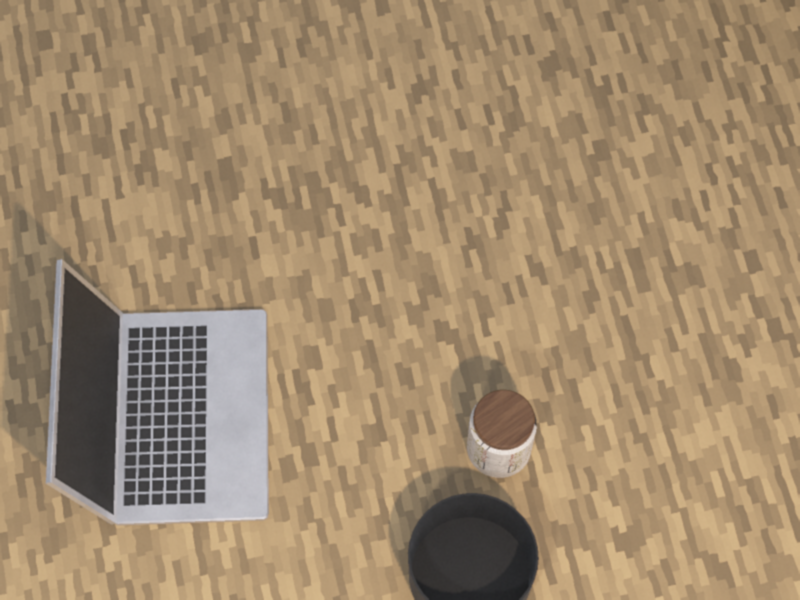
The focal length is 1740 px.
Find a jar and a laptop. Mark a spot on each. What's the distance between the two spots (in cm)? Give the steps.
Jar: at (501, 433), depth ≈ 229.5 cm
Laptop: at (157, 410), depth ≈ 242.0 cm
Offset across the image ≈ 47.2 cm
Depth offset = 242.0 - 229.5 = 12.5 cm
Distance = sqrt(offset across the image^2 + depth offset^2) = sqrt(47.2^2 + 12.5^2) = 48.8 cm
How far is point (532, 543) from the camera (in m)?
2.277
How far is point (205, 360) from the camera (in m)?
2.451
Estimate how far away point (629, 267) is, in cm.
253.0
